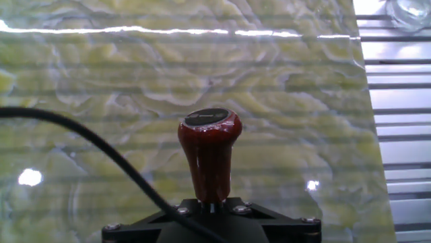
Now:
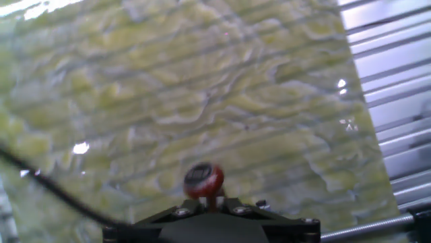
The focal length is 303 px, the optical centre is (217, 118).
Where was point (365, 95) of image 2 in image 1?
[376, 127]
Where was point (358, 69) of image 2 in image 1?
[372, 100]
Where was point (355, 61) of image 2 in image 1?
[370, 91]
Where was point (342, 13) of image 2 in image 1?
[361, 43]
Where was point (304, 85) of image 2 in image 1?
[315, 100]
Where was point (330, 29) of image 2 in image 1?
[348, 54]
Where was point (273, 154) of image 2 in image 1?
[267, 165]
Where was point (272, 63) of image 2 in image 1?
[285, 70]
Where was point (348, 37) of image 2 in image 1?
[365, 67]
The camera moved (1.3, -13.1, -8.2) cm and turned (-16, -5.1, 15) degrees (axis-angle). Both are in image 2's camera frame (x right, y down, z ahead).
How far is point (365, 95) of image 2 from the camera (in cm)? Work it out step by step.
Match in image 1: (376, 127)
Lens distortion: small
With the camera's turn undone = (376, 127) rotated by (16, 5.1, -15) degrees = (407, -11)
Disparity in y = -11 - 95 = -106 px
Pixels from centre = -11 - 118 = -129 px
Depth = (focal length * move down - pixels from centre * move ahead) / disparity = (303 * (-13.1) - (-129) * (-8.2)) / (-106) = (-3969.3 - 1057.8) / (-106) = -5027.1 / (-106) = 47.4 cm
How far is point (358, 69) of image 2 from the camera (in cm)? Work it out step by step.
Match in image 1: (372, 100)
Lens distortion: small
With the camera's turn undone = (372, 100) rotated by (16, 5.1, -15) degrees = (399, -42)
Disparity in y = -42 - 69 = -111 px
Pixels from centre = -42 - 118 = -160 px
Depth = (focal length * move down - pixels from centre * move ahead) / disparity = (303 * (-13.1) - (-160) * (-8.2)) / (-111) = (-3969.3 - 1312) / (-111) = -5281.3 / (-111) = 47.6 cm
